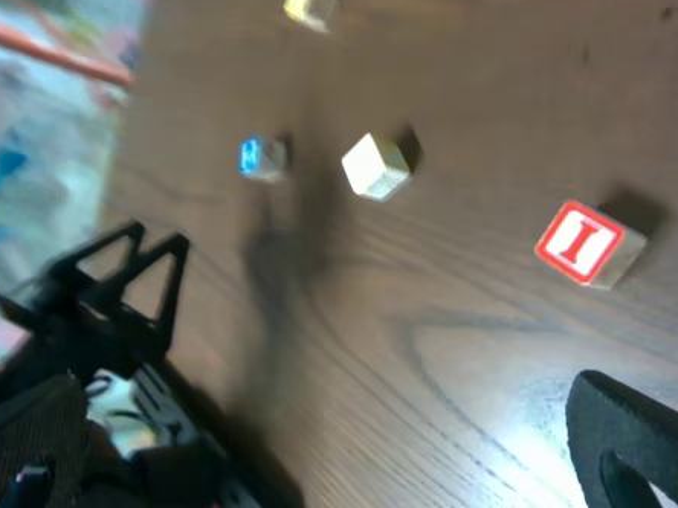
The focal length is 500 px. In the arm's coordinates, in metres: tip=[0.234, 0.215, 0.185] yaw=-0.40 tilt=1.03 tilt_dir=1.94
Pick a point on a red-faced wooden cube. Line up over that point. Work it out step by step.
Red-faced wooden cube: pixel (590, 247)
Going straight down, the gripper lands at: (655, 379)
Gap right in the picture ≈ -0.010 m
Gap up in the picture ≈ 0.057 m
Picture right, in the arm's axes = (cos(yaw), sin(yaw)) = (cos(-0.40), sin(-0.40)) = (0.921, -0.389)
Picture up, in the arm's axes = (-sin(yaw), cos(yaw)) = (0.389, 0.921)
Move = gap right × picture right + gap up × picture up = -0.010 × (0.921, -0.389) + 0.057 × (0.389, 0.921) = (0.013, 0.056) m
Target = tip + move = (0.234, 0.215) + (0.013, 0.056) = (0.247, 0.271) m
Length of the move = √(0.013² + 0.056²) = 0.057 m
Already lined up (within 0.02 m)? 0.057 ≥ 0.02, so no
